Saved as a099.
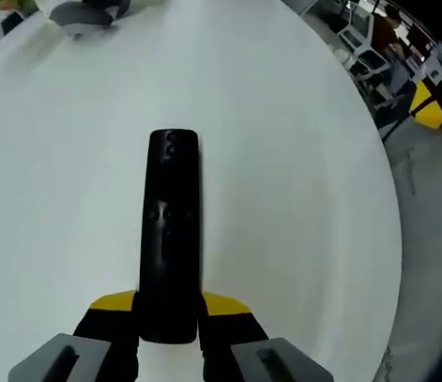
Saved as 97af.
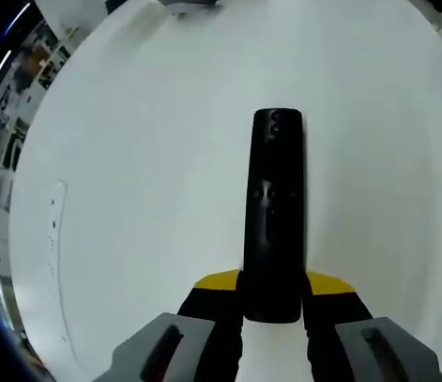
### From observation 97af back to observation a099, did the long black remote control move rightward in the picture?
No

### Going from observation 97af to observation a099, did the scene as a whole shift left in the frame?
Yes

